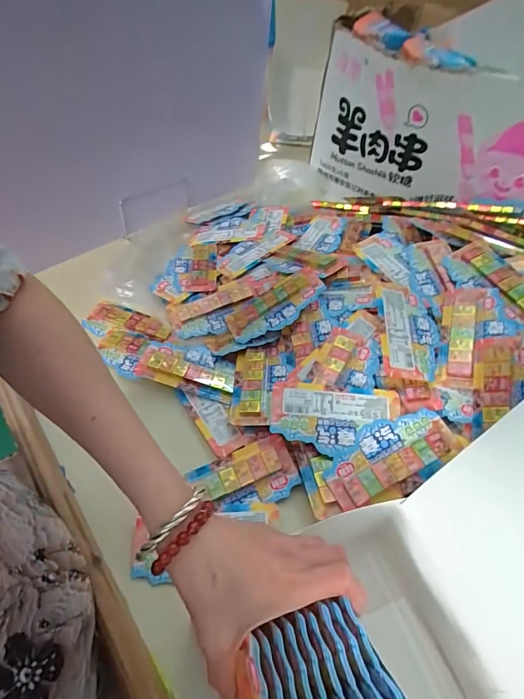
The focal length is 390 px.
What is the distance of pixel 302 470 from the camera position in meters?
0.441

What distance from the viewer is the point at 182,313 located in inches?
23.45

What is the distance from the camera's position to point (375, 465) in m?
0.415

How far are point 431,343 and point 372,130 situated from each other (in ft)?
1.446

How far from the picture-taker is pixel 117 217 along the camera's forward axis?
76.9 cm

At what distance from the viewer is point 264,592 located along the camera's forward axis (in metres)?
0.255

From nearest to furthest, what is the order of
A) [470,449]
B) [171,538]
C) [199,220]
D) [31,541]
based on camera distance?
[171,538]
[470,449]
[31,541]
[199,220]

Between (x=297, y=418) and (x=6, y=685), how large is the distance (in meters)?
0.313

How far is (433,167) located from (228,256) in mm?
397

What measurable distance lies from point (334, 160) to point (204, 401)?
60.1 centimetres

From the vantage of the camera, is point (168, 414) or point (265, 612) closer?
point (265, 612)

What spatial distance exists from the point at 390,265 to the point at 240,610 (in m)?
0.471

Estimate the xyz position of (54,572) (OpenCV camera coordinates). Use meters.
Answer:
(-0.180, 0.194, 0.341)

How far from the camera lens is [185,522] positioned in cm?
25.0

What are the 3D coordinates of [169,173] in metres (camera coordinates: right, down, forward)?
(-0.181, -0.343, 0.767)

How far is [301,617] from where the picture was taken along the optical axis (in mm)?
259

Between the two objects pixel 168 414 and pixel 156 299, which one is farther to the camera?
pixel 156 299

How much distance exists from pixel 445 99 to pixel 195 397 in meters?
0.578

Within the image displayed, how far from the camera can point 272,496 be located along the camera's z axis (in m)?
0.432

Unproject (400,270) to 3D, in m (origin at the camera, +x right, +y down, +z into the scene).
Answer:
(0.198, -0.114, 0.561)

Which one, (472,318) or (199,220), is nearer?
(472,318)

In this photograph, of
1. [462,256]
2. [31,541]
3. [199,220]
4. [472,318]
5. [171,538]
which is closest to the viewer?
[171,538]

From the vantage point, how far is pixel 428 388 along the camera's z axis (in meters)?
0.463
